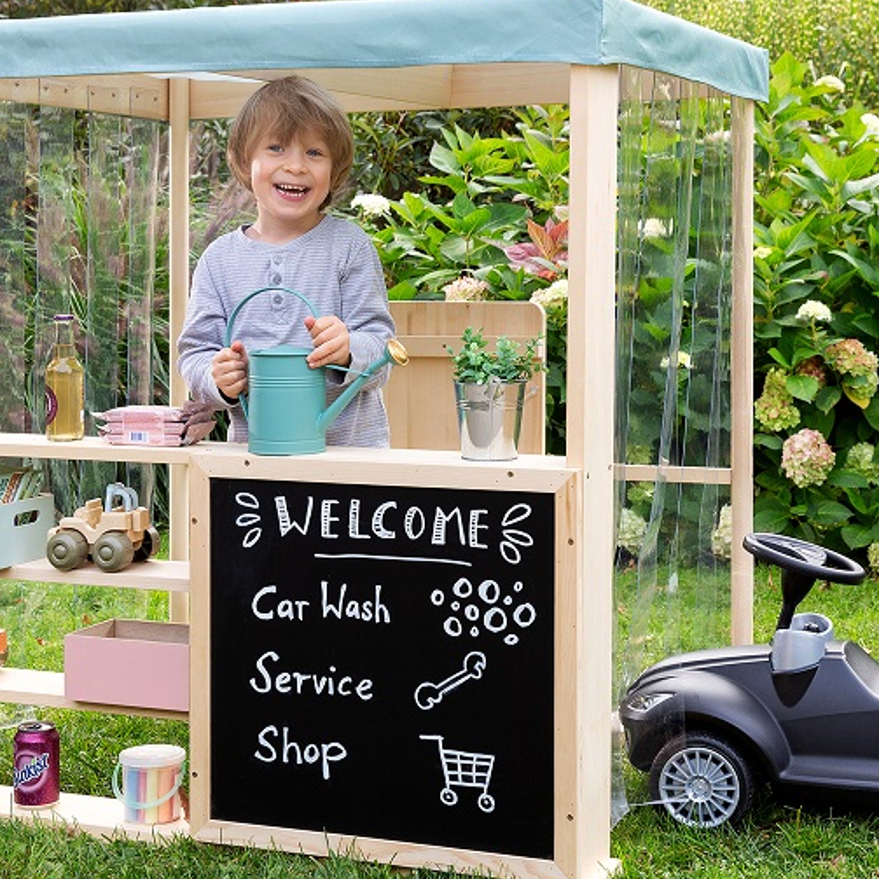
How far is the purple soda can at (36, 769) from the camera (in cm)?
367.8
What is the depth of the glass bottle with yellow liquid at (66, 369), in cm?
373.6
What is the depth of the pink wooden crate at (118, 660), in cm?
360.9
